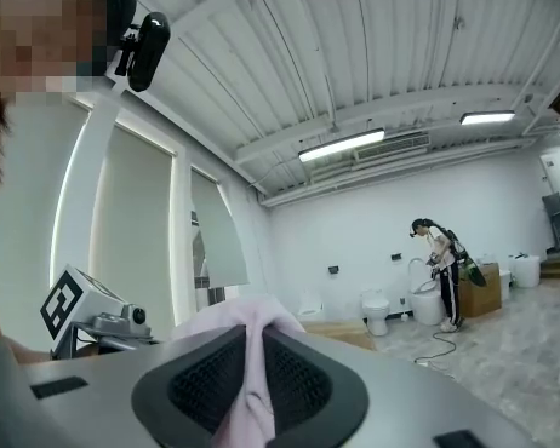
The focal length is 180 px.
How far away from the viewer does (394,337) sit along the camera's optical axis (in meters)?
1.958

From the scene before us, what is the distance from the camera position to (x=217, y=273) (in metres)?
1.872

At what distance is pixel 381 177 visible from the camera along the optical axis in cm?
315.4

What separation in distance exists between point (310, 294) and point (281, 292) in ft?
2.040

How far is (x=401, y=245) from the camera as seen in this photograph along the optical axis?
2853mm

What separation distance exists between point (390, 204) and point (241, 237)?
2.632 metres

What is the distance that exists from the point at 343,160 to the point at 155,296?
3.356m

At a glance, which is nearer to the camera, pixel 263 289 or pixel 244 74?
pixel 244 74

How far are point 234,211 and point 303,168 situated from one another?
152.0 cm

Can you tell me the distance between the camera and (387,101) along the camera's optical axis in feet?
6.154

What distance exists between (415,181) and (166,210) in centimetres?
390.1

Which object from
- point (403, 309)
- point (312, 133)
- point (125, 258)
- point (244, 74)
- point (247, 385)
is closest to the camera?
point (247, 385)

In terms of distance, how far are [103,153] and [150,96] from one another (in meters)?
0.705

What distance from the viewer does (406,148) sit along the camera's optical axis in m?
2.636

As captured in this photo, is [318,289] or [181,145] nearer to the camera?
[181,145]

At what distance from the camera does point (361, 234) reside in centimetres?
313.0

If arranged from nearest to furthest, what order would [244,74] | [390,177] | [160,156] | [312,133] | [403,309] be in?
1. [244,74]
2. [160,156]
3. [312,133]
4. [403,309]
5. [390,177]

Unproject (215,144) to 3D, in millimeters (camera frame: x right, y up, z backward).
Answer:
(-777, 992, -2087)

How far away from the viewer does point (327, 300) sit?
9.915 ft

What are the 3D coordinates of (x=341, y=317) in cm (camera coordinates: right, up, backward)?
(108.1, -158.6, -286.8)

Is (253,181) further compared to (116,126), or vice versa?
(253,181)

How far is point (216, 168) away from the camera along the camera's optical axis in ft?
7.801

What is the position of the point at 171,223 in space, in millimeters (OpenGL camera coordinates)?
(-1079, 19, -1639)
